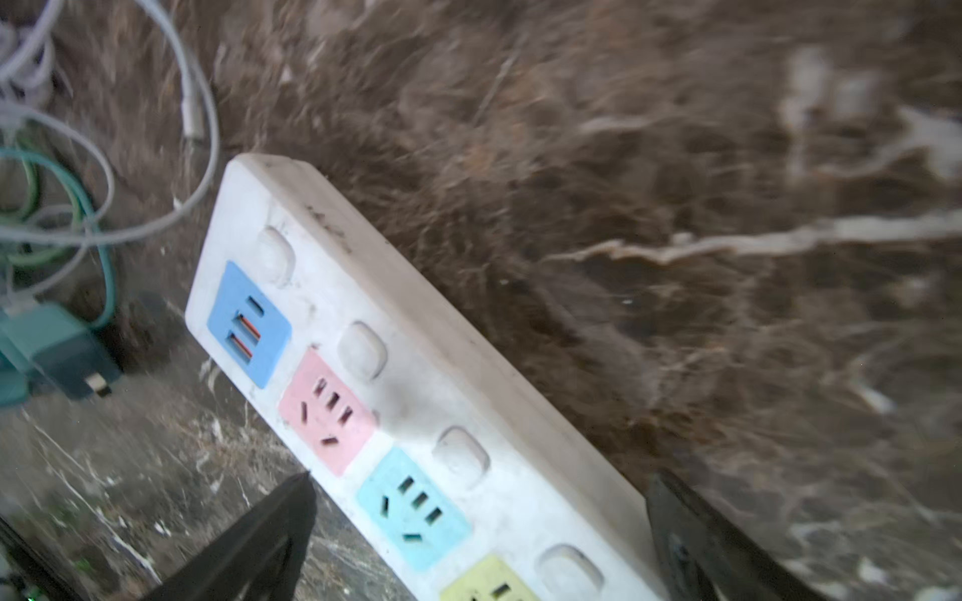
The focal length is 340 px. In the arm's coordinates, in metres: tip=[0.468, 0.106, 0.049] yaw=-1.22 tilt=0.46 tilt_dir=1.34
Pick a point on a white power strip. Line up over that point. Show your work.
White power strip: pixel (417, 416)
Spot straight below the gripper: (481, 481)
Gap right in the picture ≈ -0.020 m
Gap up in the picture ≈ 0.015 m
Picture right, in the arm's axes = (cos(yaw), sin(yaw)) = (cos(-1.22), sin(-1.22)) = (0.344, -0.939)
Picture up, in the arm's axes = (-sin(yaw), cos(yaw)) = (0.939, 0.344)
Move = gap right * picture right + gap up * picture up = -0.020 * (0.344, -0.939) + 0.015 * (0.939, 0.344) = (0.007, 0.024) m
New position = tip + move = (0.468, 0.106) + (0.007, 0.024) = (0.475, 0.130) m
Distance to move = sqrt(0.007^2 + 0.024^2) = 0.025 m
Lined up before moving (within 0.02 m)? 0.025 >= 0.02, so no
